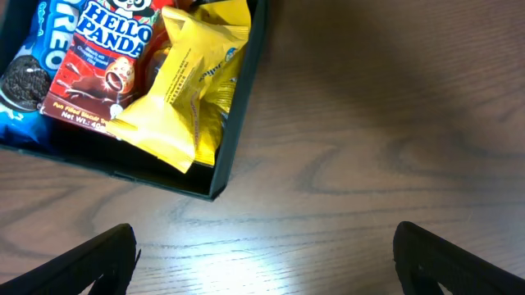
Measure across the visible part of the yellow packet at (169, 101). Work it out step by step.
Actual size ≈ 10.2 cm
Endpoints: (146, 150), (207, 24)
Size in the image = √((207 - 146)² + (150 - 24)²) = 140 px
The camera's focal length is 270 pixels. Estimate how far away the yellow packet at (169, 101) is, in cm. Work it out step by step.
Distance = focal length · actual size / size in the image = 270 · 10.2 / 140 = 19.7 cm
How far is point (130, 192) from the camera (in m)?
0.281
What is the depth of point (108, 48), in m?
0.196
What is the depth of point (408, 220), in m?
0.282
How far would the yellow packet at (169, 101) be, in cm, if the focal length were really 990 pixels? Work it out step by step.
Distance = focal length · actual size / size in the image = 990 · 10.2 / 140 = 72.1 cm
